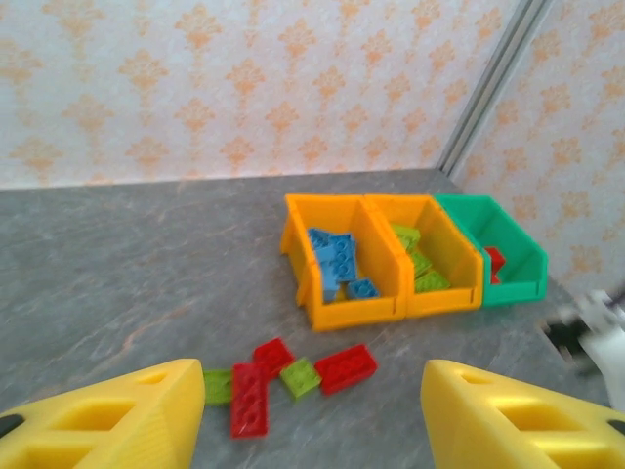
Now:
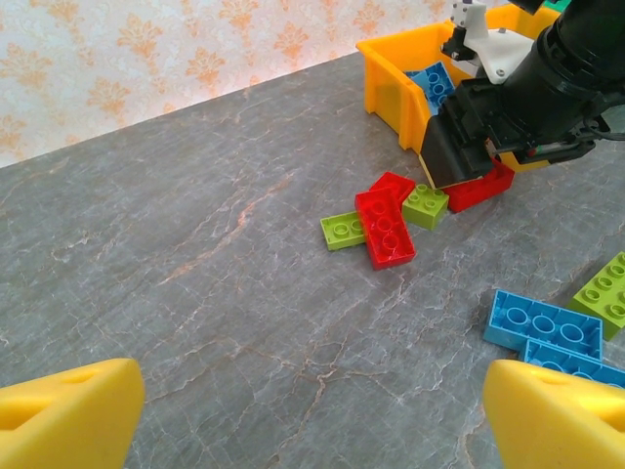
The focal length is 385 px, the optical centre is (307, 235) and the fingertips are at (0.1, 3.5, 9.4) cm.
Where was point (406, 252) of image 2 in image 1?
[260, 431]
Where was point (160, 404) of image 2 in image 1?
out of view
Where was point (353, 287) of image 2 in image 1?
[205, 454]
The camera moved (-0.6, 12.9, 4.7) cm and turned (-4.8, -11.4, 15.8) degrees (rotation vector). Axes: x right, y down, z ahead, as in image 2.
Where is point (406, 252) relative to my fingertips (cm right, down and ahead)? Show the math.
In image 1: (260, 431)
Lens distortion: small
Without the rotation = (260, 431) rotated by (4.8, 11.4, -15.8) degrees = (386, 389)
Shift in y = 389 - 252 = 137 px
Pixels from centre = 389 - 235 = 154 px
Depth = (focal length · move down - pixels from centre · move ahead) / shift = (385 · 12.9 - 154 · 4.7) / 137 = (4966.5 - 723.8) / 137 = 4242.7 / 137 = 31.0 cm
Right of the camera = (x - centre x) · depth / focal length = (406 - 307) · 31.0 / 385 = 8.0 cm
Down from the camera = (y - centre y) · depth / focal length = (252 - 235) · 31.0 / 385 = 1.4 cm
From the fingertips = (right, down, depth) - fingertips = (8.0, 1.4, 31.0) - (0.1, 3.5, 9.4) = (7.9, -2.1, 21.6) cm
Would the fingertips close on that exact spot? no
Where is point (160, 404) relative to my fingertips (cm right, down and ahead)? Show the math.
In image 1: out of view, so can't triangulate
Estimated depth ≈ 26.4 cm
Right of the camera ≈ -10.2 cm
Down from the camera ≈ 11.7 cm
From the fingertips = (right, down, depth) - fingertips = (-10.2, 11.7, 26.4) - (0.1, 3.5, 9.4) = (-10.3, 8.2, 17.0) cm
Would the fingertips close on that exact spot? no
